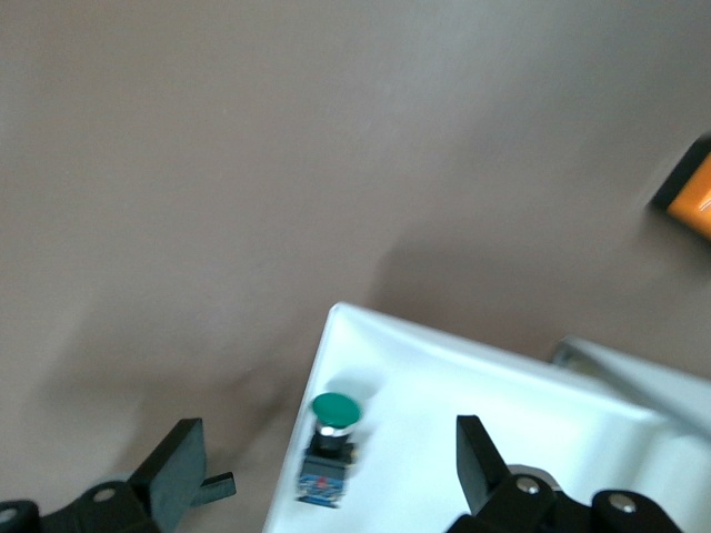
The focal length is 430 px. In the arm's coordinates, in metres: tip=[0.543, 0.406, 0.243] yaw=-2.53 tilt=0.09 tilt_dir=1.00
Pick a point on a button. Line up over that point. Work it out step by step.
Button: at (330, 445)
Where the gripper would land: (365, 293)
Offset right in the picture ≈ -0.022 m
Offset up in the picture ≈ -0.096 m
Picture right, in the arm's axes = (cos(yaw), sin(yaw)) = (cos(-2.53), sin(-2.53)) = (-0.819, -0.574)
Picture up, in the arm's axes = (-sin(yaw), cos(yaw)) = (0.574, -0.819)
Move = offset right × picture right + offset up × picture up = -0.022 × (-0.819, -0.574) + (-0.096) × (0.574, -0.819) = (-0.037, 0.091) m
Goal = tip + move = (0.543, 0.406) + (-0.037, 0.091) = (0.506, 0.497) m
Distance to move = √((-0.037)² + 0.091²) = 0.098 m
Lined up already (within 0.02 m)? 0.098 ≥ 0.02, so no
